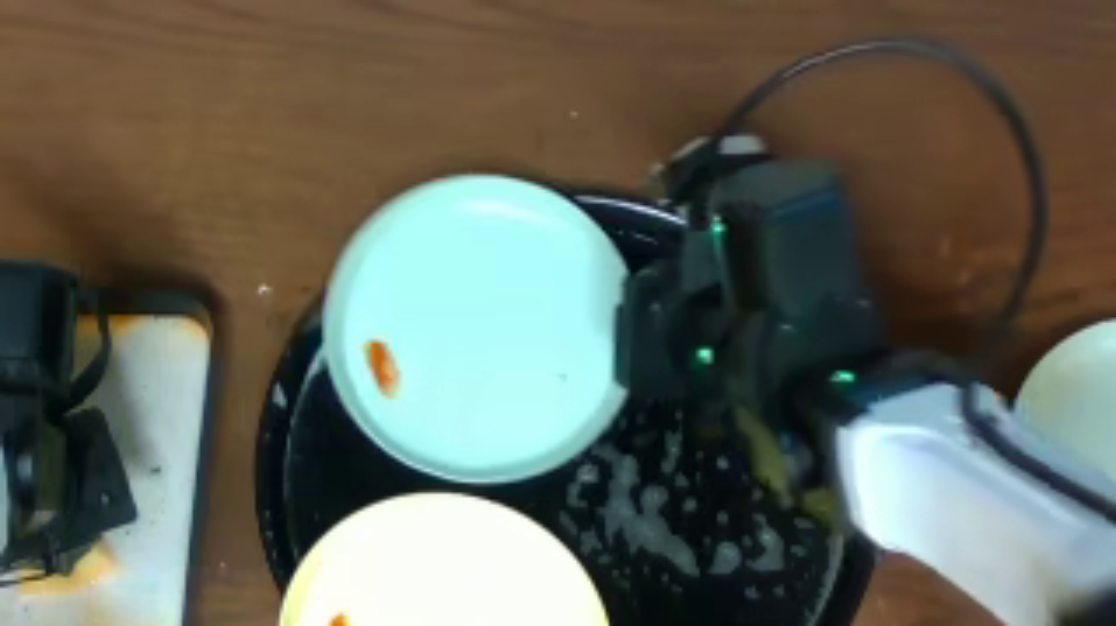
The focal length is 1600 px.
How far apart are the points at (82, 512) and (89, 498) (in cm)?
0.8
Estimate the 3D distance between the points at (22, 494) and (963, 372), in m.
0.39
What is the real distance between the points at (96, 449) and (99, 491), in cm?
2.2
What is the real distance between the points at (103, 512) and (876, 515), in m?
0.39
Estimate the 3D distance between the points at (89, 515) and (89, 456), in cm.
3.1
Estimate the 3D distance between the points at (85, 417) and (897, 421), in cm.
41.4
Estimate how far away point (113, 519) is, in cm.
83.3
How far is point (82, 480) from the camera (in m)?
0.83
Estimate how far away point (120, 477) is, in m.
0.84
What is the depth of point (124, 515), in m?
0.83
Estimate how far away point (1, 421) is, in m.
0.65
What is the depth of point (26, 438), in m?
0.67
